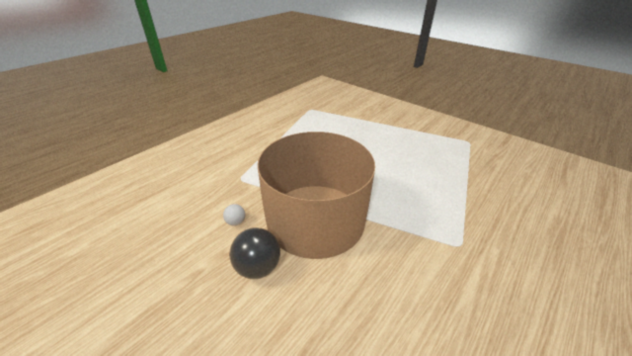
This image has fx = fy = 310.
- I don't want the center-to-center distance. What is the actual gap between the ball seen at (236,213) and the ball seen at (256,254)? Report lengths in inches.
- about 1.9 in
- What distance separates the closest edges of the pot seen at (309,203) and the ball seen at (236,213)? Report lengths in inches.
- about 1.2 in
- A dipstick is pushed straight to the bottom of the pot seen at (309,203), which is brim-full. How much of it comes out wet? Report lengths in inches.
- about 4.4 in
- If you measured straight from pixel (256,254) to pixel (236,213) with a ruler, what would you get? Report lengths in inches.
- about 4.5 in
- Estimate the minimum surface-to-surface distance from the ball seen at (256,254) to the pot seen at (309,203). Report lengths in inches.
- about 0.4 in
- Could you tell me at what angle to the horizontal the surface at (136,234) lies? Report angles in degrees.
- about 0 deg
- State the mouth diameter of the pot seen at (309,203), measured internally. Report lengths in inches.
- about 6.4 in
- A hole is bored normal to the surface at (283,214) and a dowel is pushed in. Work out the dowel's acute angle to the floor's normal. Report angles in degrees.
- about 90 deg
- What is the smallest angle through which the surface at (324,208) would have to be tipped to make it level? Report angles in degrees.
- about 90 deg
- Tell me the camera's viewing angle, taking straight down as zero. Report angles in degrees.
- about 51 deg
